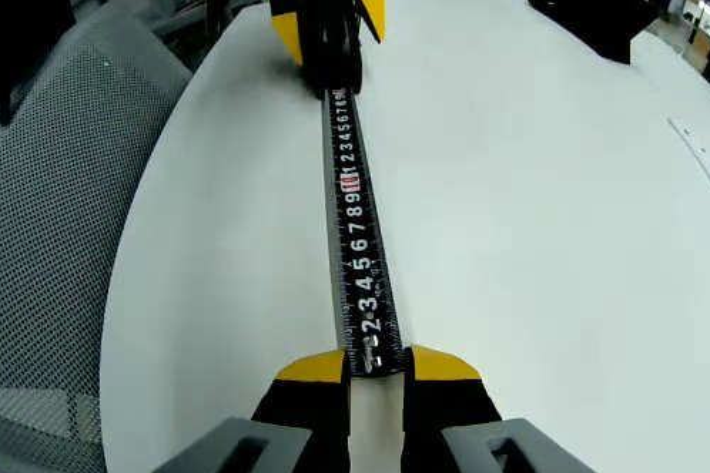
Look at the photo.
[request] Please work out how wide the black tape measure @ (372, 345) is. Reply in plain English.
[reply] About 23 mm, judging by the image.
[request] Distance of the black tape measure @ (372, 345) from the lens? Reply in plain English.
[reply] I'd say 117 mm.
